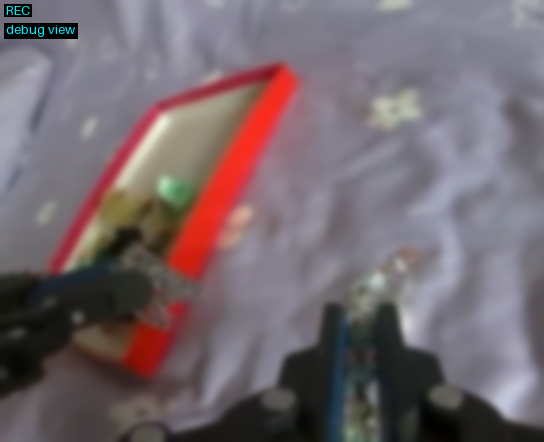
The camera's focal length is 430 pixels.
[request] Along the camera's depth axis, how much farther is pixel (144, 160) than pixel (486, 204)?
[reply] Approx. 280 millimeters.
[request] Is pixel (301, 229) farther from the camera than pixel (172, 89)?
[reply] No.
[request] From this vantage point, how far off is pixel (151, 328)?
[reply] Approx. 258 millimeters.
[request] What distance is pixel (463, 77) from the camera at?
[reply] Approx. 260 millimeters.
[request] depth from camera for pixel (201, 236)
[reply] Approx. 296 millimeters.
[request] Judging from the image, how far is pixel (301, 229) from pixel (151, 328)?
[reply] Approx. 115 millimeters.
